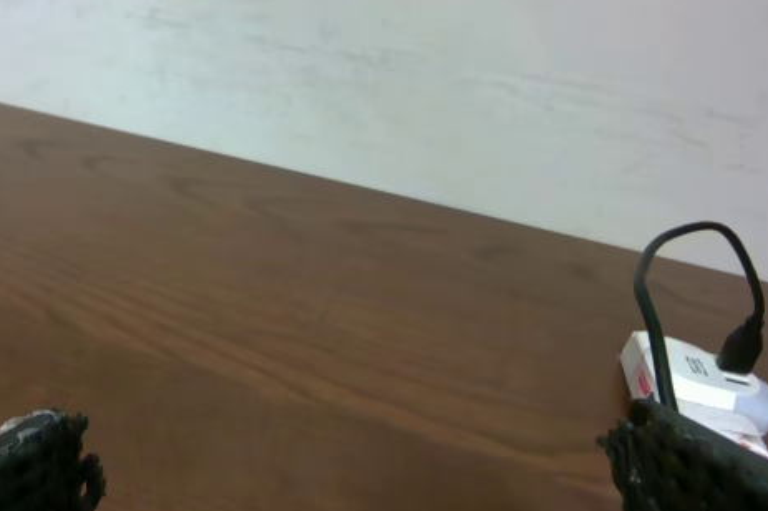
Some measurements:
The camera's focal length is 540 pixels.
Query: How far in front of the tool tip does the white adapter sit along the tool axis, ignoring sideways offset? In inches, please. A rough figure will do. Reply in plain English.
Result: The along-axis distance from the fingertips to the white adapter works out to 7 inches.
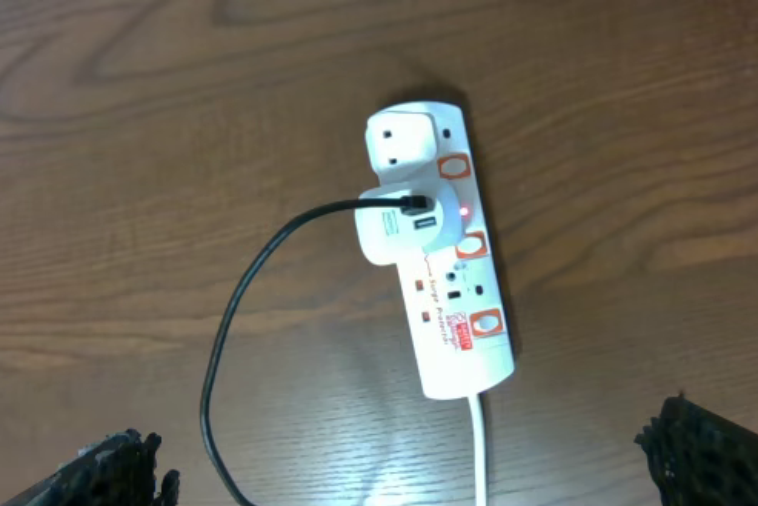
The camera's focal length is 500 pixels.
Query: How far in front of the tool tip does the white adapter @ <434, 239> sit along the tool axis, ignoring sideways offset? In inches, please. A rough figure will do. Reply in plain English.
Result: The along-axis distance from the fingertips to the white adapter @ <434, 239> works out to 9 inches.
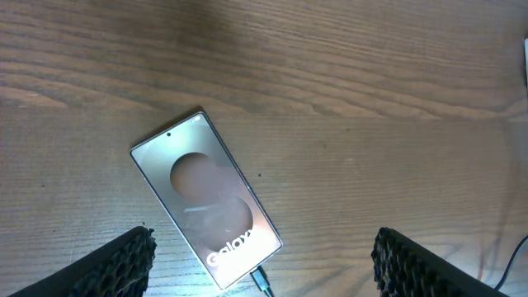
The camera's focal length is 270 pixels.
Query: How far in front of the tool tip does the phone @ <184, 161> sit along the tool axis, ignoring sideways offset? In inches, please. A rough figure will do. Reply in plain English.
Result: The along-axis distance from the fingertips to the phone @ <184, 161> works out to 6 inches.
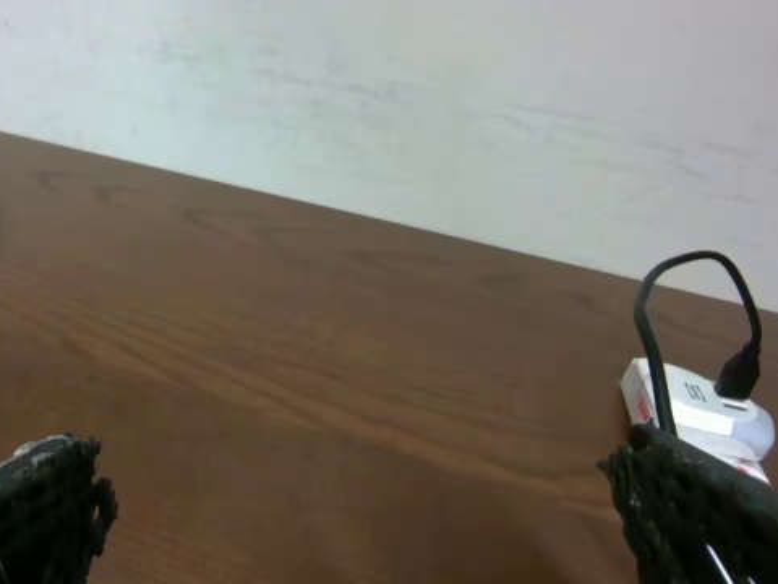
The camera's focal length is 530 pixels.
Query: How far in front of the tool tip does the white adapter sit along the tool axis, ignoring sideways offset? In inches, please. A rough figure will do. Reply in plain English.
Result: The along-axis distance from the fingertips to the white adapter works out to 7 inches.
